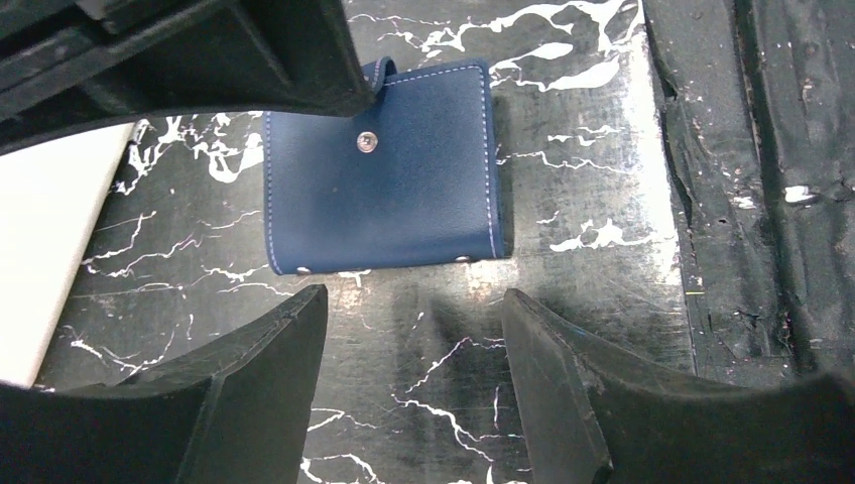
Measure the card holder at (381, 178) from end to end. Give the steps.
Physical size ≈ 8.3 cm
Edges: (369, 65), (387, 266)
Size in the image = sqrt((387 - 369)^2 + (266 - 65)^2) = 202 px
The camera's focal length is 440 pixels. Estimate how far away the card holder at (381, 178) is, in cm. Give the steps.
Depth = focal length * physical size / size in the image = 440 * 8.3 / 202 = 18.1 cm
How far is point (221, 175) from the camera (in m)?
0.232
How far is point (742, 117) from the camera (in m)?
0.162
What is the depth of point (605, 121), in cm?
16.9
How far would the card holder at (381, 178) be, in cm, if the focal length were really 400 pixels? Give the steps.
Depth = focal length * physical size / size in the image = 400 * 8.3 / 202 = 16.4 cm
